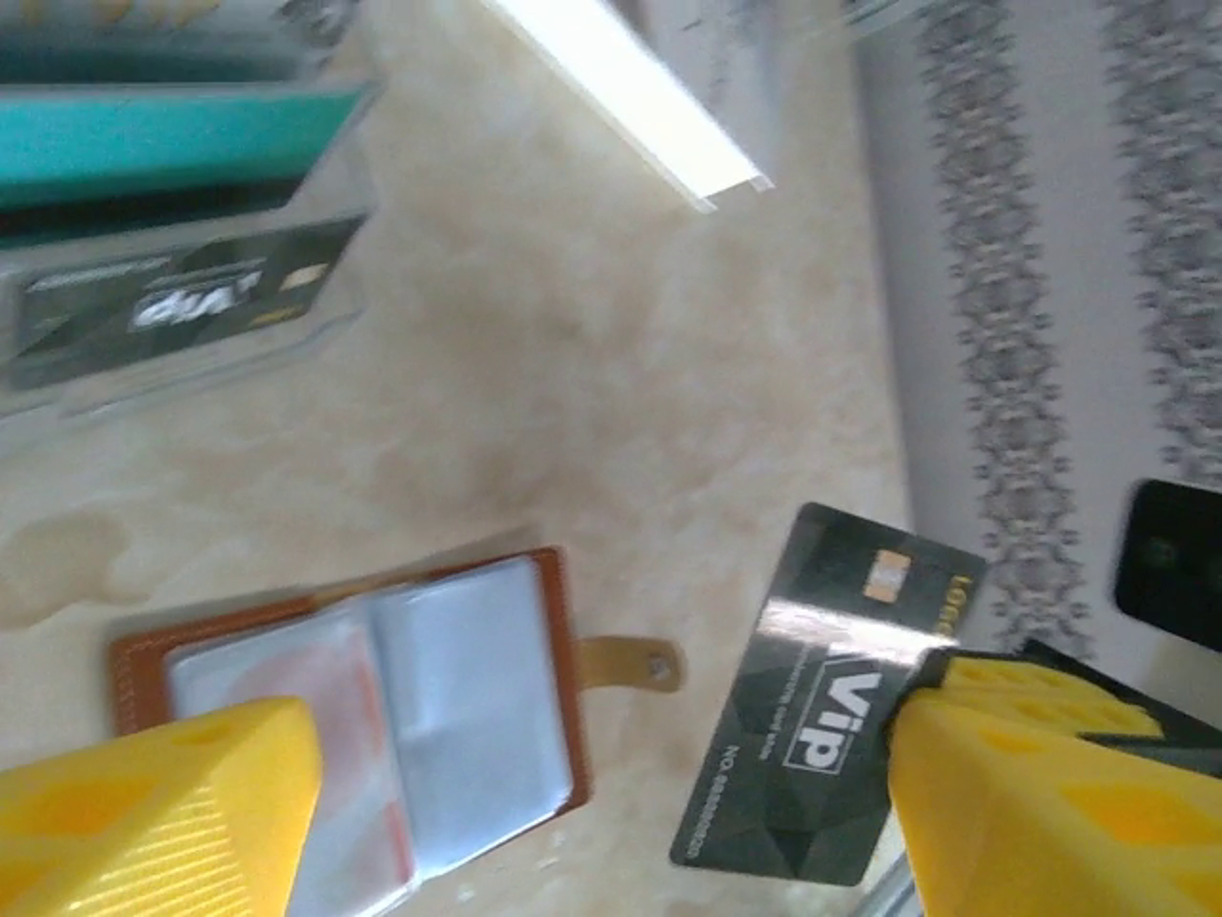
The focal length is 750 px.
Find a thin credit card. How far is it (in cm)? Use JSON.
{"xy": [791, 803], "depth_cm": 16.7}
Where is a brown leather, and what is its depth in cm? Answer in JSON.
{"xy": [138, 658], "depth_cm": 19.8}
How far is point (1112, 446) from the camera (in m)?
0.581
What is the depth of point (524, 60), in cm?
33.8
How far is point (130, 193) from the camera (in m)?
0.178
